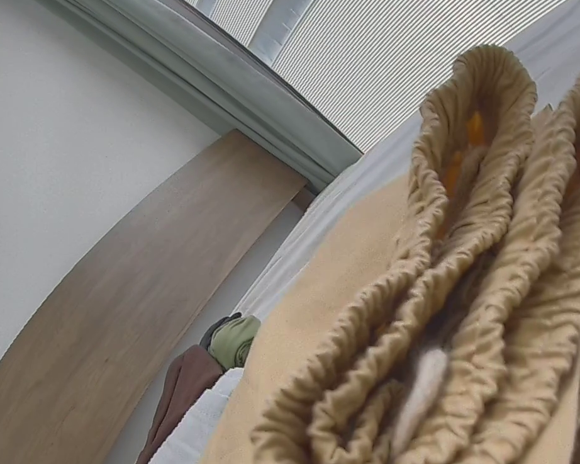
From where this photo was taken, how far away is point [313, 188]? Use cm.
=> About 144.3 cm
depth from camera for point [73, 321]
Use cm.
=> About 86.2 cm
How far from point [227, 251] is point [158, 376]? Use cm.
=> About 46.7 cm
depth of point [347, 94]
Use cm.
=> About 123.6 cm
